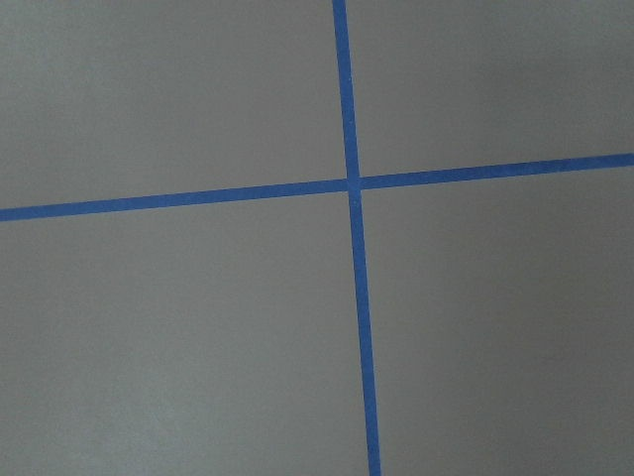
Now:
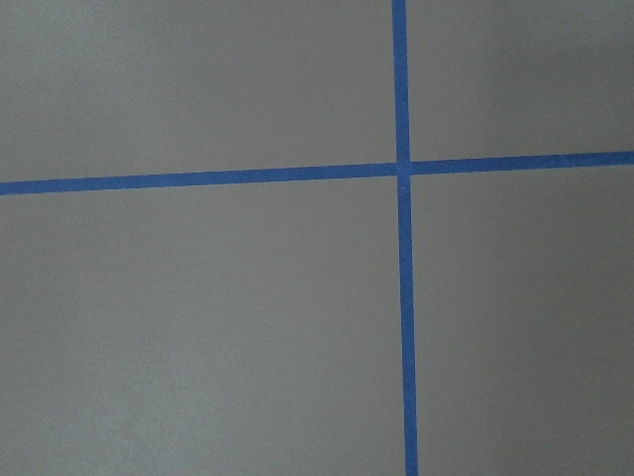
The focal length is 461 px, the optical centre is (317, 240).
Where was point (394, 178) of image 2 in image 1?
[345, 193]
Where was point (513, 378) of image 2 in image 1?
[468, 380]
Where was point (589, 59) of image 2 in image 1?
[522, 75]
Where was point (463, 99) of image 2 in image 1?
[406, 117]
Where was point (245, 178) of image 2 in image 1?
[203, 198]
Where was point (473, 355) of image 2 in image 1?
[428, 360]
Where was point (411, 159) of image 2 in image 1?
[360, 175]
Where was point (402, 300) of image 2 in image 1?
[358, 310]
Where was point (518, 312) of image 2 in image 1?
[469, 317]
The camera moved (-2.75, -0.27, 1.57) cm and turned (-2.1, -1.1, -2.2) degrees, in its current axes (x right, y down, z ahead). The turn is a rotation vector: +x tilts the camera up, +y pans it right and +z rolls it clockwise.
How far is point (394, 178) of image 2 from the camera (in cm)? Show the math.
Match in image 1: (345, 193)
Lens distortion: small
Without the rotation = (345, 193) rotated by (2.1, 1.1, 2.2) degrees = (356, 177)
Shift in x = 356 - 394 = -38 px
Pixels from centre = 356 - 317 = 39 px
Depth = (focal length * move right - pixels from centre * move ahead) / shift = (461 * (-2.75) - 39 * 1.57) / (-38) = (-1267.75 - 61.23) / (-38) = -1328.98 / (-38) = 35.0 cm
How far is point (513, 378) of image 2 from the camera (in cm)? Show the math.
Match in image 1: (468, 380)
Lens distortion: small
Without the rotation = (468, 380) rotated by (2.1, 1.1, 2.2) degrees = (471, 368)
Shift in x = 471 - 513 = -42 px
Pixels from centre = 471 - 317 = 154 px
Depth = (focal length * move right - pixels from centre * move ahead) / shift = (461 * (-2.75) - 154 * 1.57) / (-42) = (-1267.75 - 241.78) / (-42) = -1509.53 / (-42) = 35.9 cm
